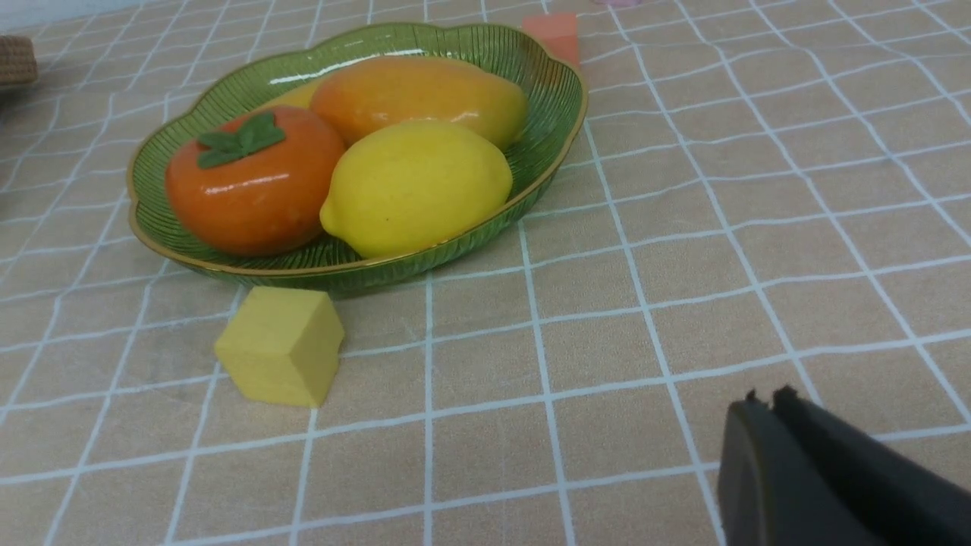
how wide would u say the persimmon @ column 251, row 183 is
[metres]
0.083 m
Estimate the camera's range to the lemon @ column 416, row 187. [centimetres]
28.4 cm
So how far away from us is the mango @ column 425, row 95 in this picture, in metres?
0.342 m
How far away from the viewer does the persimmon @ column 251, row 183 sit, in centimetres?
30.9 cm
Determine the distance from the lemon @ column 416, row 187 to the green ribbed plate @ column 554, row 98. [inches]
5.1 in
